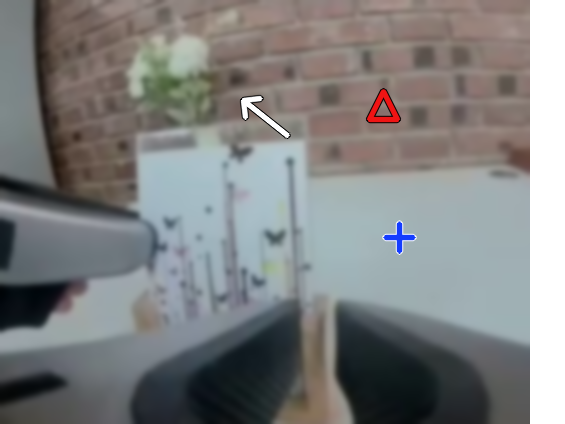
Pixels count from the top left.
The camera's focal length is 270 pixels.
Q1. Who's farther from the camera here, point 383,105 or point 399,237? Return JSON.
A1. {"answer": "point 383,105"}

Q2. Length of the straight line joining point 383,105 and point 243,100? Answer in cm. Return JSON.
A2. {"answer_cm": 28.6}

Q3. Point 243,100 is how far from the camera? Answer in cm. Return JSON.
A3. {"answer_cm": 53.0}

